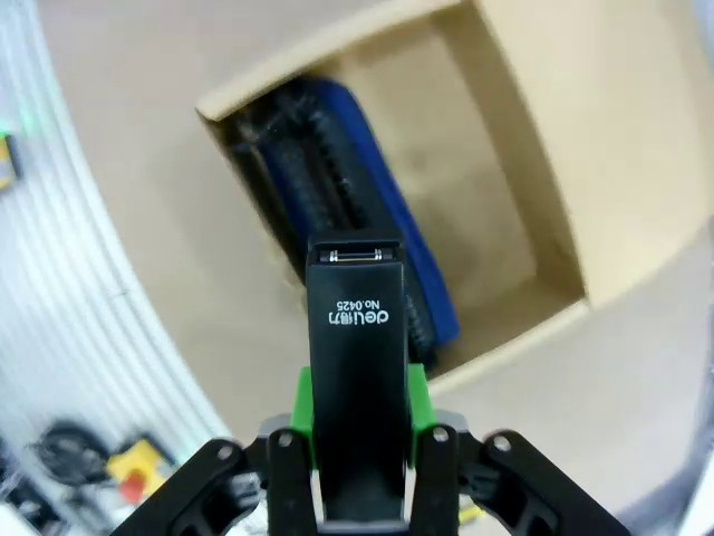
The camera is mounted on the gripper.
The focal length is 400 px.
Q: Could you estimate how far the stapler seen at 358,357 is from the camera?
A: 10.3 cm
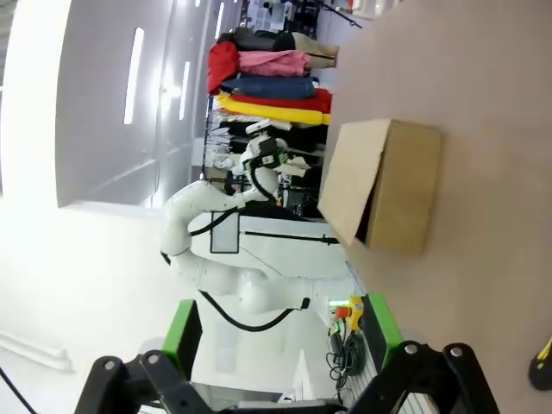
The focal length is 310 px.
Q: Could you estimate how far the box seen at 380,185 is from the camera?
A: 39.9 cm
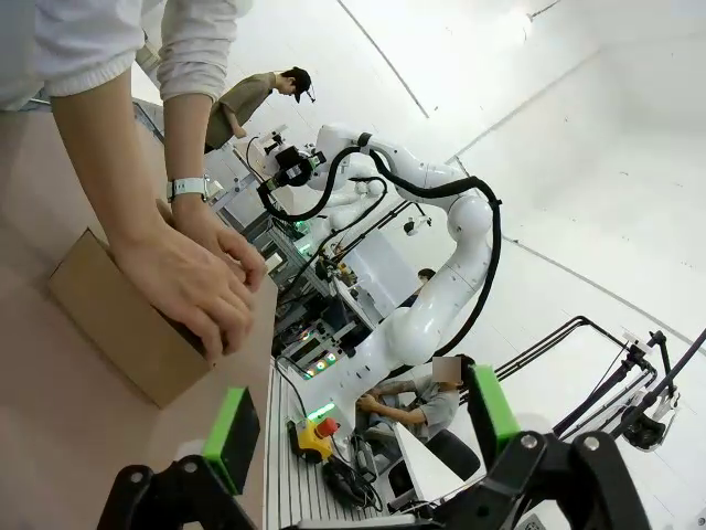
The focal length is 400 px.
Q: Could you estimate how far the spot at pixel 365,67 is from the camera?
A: 366.3 cm
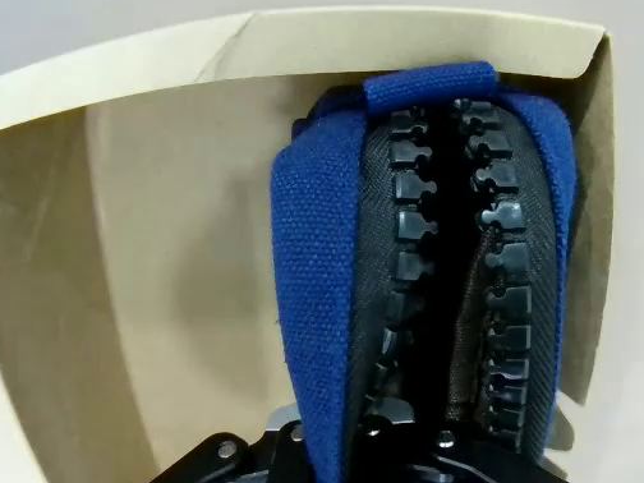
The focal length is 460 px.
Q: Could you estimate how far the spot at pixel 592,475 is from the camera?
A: 22.6 cm
